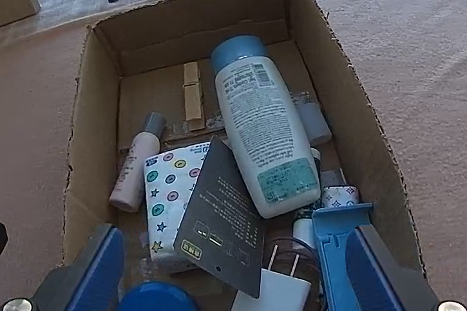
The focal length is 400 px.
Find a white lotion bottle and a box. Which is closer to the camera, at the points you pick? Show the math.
White lotion bottle: pixel (268, 140), depth ≈ 23.4 cm
Box: pixel (136, 53), depth ≈ 32.4 cm
Compare the depths: 23.4 < 32.4
Closer to the camera: white lotion bottle
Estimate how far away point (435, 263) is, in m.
0.209
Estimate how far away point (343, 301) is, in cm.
18.6
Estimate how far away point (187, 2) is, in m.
0.297
